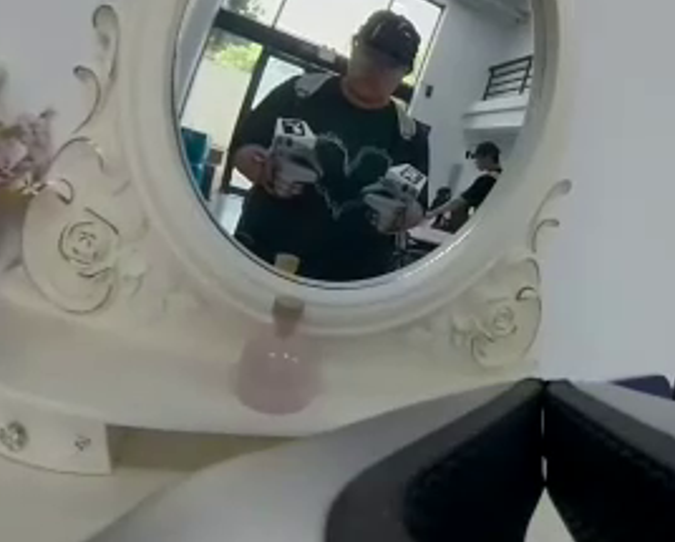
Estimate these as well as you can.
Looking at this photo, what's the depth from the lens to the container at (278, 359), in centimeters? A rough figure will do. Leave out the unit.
41

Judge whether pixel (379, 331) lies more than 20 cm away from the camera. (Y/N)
Y.

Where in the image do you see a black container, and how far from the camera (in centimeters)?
Can't see any black container.

